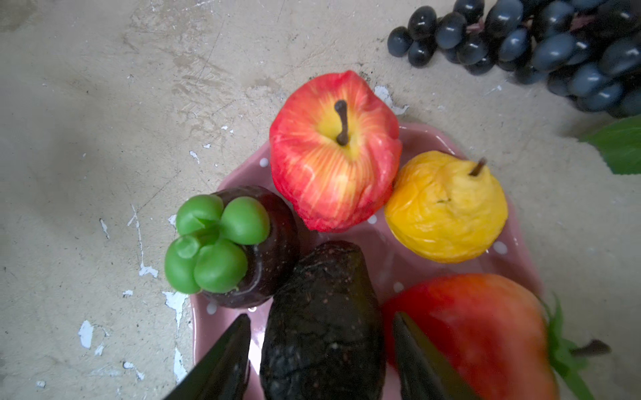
To place a cup beside the red apple at x=333, y=152 on the side away from the yellow lemon at x=446, y=208, should it go left or right of the red apple at x=333, y=152 in the image?
Left.
If the dark avocado at x=323, y=346 is towed to the left on screen, is it being pulled toward the yellow lemon at x=446, y=208?
No.
If the gripper must move toward the red fruit at x=479, y=328, should it shift left or right in this view?
Right.
If the red fruit at x=479, y=328 were stacked directly on top of the dark avocado at x=323, y=346, which way would the red fruit at x=479, y=328 have to shift sideways in the image: left or right?
Left.
Suppose the picture is drawn on a screen starting at its top row. Which shows up first, the dark avocado at x=323, y=346 or the yellow lemon at x=446, y=208?
The yellow lemon.
